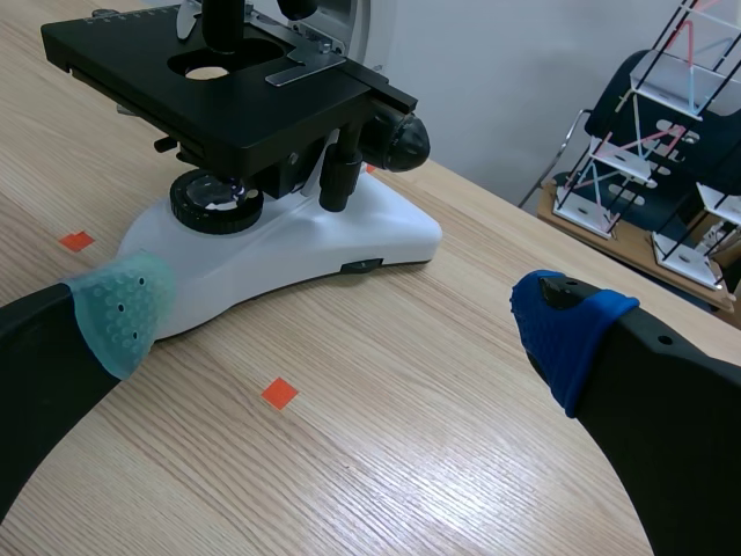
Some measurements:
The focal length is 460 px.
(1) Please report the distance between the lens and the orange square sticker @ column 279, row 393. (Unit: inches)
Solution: Approximately 13.0 inches
